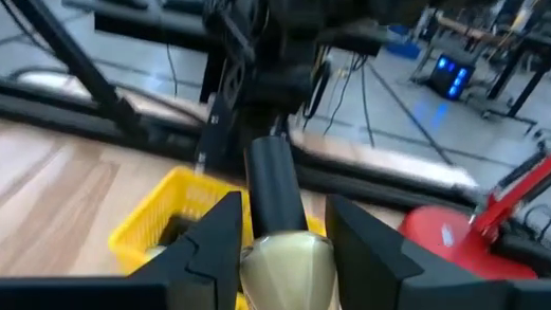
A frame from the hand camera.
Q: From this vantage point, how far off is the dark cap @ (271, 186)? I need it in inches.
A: approx. 4.0 in
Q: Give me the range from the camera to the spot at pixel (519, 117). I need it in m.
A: approx. 4.273 m
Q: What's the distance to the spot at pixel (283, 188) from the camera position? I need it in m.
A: approx. 0.103 m
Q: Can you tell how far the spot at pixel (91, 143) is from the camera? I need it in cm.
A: approx. 41.4 cm
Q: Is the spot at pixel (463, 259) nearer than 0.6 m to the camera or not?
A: yep
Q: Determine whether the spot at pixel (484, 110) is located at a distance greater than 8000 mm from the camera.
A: nope
